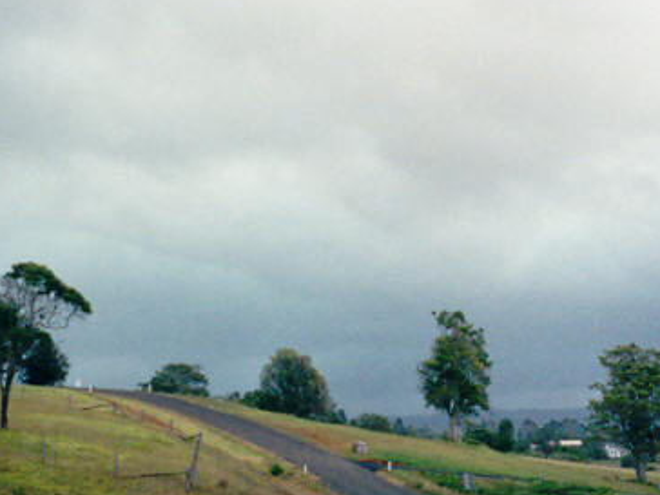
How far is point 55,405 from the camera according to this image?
44.2 metres

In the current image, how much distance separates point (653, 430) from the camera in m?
50.6

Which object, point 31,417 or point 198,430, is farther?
point 198,430

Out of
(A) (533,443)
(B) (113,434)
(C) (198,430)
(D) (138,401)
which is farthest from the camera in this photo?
(A) (533,443)

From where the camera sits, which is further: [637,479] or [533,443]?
[533,443]

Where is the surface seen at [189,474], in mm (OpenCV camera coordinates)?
(-4705, 7494, 29357)

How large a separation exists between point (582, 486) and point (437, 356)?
19.9 meters

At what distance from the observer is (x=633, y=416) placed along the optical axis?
166 ft

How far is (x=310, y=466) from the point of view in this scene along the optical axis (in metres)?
42.8

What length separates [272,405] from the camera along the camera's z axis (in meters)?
66.1

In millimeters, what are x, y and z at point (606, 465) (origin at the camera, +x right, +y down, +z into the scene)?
(18751, 14543, 59079)

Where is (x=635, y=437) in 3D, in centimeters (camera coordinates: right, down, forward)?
(1788, 1097, 5081)

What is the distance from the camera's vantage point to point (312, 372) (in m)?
69.1

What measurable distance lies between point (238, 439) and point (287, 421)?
13.5 meters

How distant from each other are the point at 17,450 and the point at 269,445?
20568 mm

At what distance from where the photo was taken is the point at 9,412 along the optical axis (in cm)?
3829

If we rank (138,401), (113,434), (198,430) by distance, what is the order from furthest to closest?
(138,401) → (198,430) → (113,434)

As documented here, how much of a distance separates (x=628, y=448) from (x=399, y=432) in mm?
21302

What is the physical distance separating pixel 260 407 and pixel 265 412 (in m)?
2.79

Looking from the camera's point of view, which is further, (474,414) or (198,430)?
(474,414)

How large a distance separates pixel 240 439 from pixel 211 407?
13579 millimetres

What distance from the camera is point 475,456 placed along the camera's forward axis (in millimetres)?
55077

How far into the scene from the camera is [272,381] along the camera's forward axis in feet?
223
